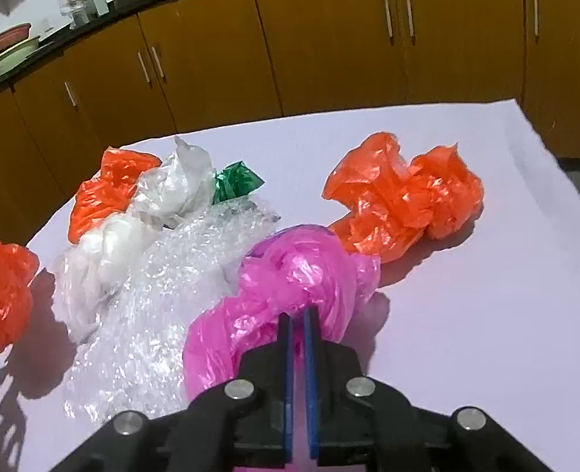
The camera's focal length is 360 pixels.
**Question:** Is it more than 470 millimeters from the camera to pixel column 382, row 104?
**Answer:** yes

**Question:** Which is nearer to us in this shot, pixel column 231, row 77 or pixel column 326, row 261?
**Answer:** pixel column 326, row 261

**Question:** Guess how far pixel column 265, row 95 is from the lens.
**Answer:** 1029 millimeters

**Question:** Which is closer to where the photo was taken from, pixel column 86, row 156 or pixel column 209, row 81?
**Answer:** pixel column 209, row 81

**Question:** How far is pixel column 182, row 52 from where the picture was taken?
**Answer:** 965 millimeters

